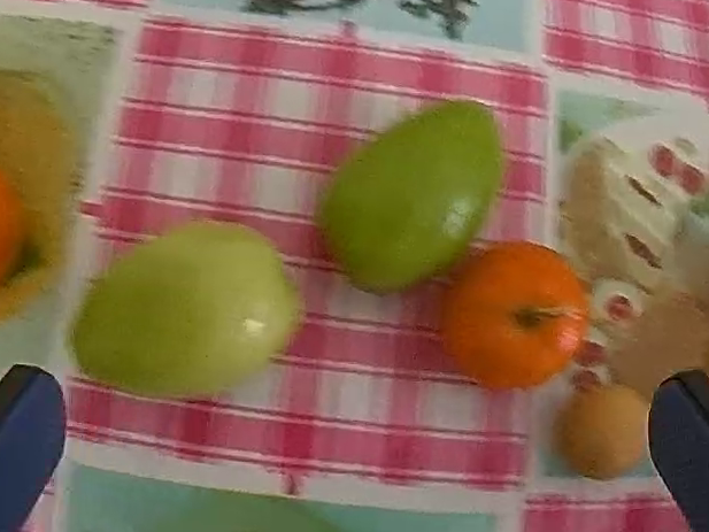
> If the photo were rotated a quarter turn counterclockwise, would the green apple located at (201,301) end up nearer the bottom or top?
bottom
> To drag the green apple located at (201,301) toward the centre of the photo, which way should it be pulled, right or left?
right
